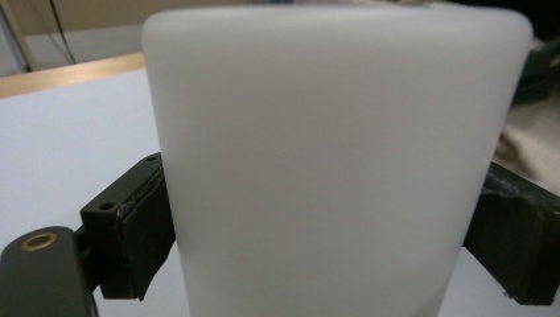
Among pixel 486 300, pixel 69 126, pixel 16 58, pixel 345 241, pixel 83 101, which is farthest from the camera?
pixel 16 58

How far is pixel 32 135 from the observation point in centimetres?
23.9

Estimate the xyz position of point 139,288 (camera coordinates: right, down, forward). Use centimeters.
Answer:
(-3.6, 3.3, 7.2)

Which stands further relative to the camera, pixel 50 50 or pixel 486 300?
pixel 50 50

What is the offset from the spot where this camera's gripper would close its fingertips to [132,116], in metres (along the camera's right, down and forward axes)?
(-0.150, -0.042, 0.161)

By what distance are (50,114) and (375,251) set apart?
31.3 centimetres

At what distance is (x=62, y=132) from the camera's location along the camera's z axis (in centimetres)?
24.5

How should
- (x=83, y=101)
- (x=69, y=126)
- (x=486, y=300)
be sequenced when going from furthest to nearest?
(x=83, y=101)
(x=69, y=126)
(x=486, y=300)

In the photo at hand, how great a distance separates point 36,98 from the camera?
27.8 centimetres

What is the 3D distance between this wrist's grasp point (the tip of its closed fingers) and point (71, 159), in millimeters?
206

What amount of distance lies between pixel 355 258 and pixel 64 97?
0.335 metres

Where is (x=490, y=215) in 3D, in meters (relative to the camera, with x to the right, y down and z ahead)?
(0.055, 0.015, 0.074)

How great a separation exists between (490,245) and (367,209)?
0.143ft

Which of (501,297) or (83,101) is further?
(83,101)

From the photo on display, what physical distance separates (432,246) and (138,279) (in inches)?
2.77

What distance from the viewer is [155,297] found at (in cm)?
15.6

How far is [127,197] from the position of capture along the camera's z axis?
0.069 m

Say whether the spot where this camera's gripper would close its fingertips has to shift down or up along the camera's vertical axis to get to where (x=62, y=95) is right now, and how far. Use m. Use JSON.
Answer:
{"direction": "up", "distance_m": 0.066}

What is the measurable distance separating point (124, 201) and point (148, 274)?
2.2 centimetres

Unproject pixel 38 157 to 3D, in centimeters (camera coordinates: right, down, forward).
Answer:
(-18.8, -0.1, 22.1)

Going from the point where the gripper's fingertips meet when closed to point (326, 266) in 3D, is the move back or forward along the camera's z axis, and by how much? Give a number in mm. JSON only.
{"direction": "back", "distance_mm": 50}

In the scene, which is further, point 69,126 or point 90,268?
point 69,126

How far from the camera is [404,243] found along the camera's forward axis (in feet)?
0.197

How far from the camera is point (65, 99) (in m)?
0.282

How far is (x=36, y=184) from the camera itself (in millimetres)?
202

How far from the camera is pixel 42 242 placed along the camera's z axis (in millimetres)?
63

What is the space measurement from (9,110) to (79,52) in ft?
4.513
